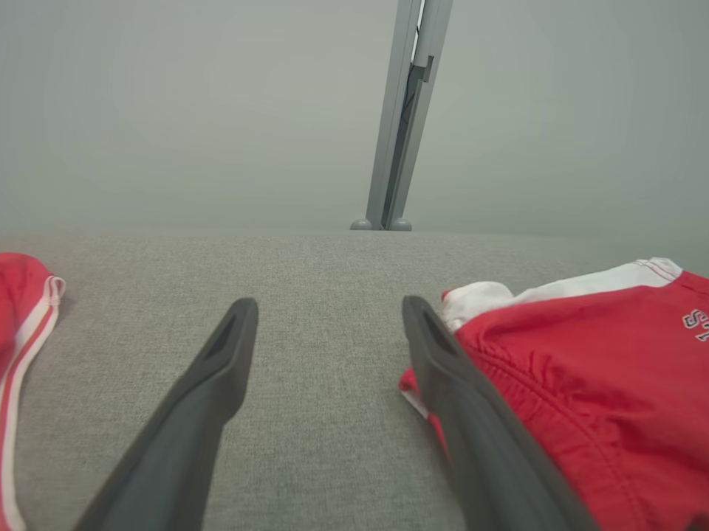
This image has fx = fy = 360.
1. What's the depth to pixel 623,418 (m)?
0.165 m.
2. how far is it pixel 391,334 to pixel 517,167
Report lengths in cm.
54.8 cm.
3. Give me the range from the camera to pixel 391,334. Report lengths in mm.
231 mm.
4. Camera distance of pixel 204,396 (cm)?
7.0 cm.
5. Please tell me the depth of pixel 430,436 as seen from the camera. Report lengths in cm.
17.3 cm.
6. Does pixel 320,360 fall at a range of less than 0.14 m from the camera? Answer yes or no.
No.
